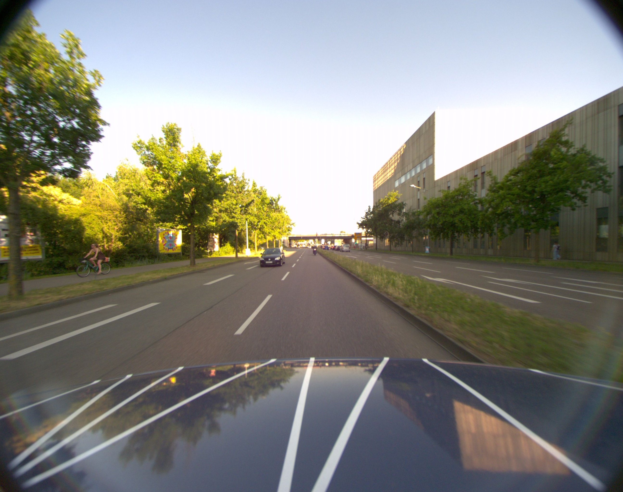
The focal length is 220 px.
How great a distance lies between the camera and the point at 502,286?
8.16 metres

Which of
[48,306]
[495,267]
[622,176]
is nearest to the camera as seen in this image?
[48,306]

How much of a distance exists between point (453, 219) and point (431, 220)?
483 cm

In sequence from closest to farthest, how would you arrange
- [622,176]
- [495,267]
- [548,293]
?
[548,293] → [495,267] → [622,176]

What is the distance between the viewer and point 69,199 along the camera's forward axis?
1615cm

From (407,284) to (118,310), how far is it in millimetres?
8636

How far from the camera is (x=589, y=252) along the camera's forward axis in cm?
1887

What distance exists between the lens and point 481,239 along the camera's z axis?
101 ft

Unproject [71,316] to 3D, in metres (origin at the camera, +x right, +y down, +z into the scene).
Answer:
(-6.41, 1.79, 5.81)

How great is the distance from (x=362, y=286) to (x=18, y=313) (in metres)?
9.60

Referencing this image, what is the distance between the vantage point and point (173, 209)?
1449 cm

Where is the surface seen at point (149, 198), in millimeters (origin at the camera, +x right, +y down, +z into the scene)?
(-10573, -3240, 14182)

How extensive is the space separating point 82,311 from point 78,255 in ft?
53.2

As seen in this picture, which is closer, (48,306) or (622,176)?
(48,306)

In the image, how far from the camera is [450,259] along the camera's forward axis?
2471 centimetres

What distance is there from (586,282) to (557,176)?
31.5 feet

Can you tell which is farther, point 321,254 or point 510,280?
point 321,254

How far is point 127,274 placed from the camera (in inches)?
515

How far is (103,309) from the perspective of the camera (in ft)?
21.0

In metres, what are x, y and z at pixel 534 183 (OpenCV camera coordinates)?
(16.24, -4.72, 16.02)

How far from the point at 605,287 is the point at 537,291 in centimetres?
342

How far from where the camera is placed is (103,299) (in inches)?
299

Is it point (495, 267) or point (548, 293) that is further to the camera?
point (495, 267)
